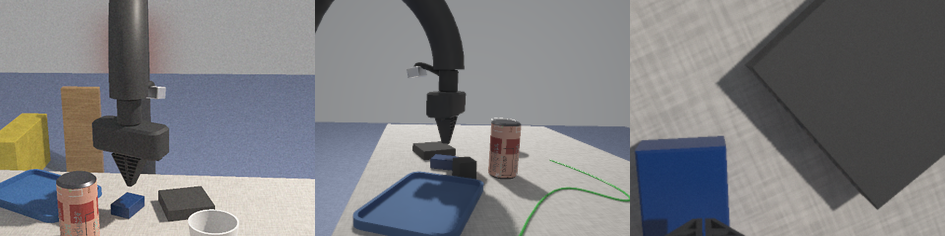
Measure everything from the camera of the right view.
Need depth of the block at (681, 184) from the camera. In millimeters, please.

184 millimeters.

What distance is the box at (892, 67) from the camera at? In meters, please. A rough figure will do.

0.19 meters.

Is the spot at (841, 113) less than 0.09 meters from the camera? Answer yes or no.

No.

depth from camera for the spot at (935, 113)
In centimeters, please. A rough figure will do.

20 centimeters.

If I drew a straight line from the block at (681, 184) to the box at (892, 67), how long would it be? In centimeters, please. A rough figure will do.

11 centimeters.

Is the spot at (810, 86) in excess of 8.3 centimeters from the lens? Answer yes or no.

Yes.

